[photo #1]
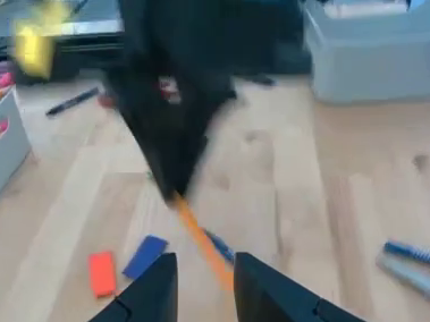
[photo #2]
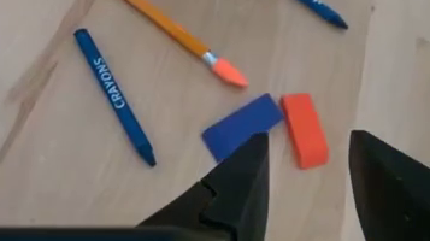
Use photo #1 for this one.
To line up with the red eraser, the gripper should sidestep left.
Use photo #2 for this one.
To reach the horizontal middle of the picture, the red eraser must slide left.
